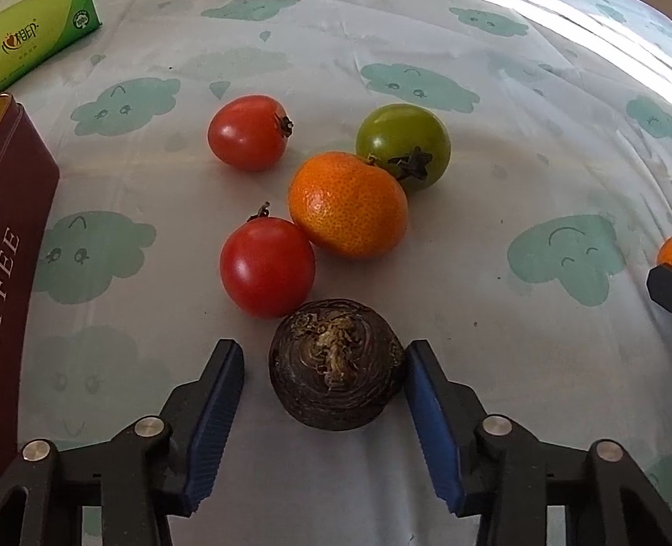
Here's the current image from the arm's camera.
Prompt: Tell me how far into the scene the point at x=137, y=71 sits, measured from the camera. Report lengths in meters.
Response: Estimated at 0.200 m.

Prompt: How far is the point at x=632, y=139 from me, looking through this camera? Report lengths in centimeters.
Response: About 19.8 cm from the camera.

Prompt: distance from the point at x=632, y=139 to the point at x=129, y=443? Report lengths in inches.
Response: Just about 11.7 in.

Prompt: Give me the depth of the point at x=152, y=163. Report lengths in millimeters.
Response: Close to 164 mm.

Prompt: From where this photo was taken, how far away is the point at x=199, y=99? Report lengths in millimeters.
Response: Approximately 186 mm.

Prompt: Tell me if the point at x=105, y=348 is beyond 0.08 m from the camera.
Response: Yes

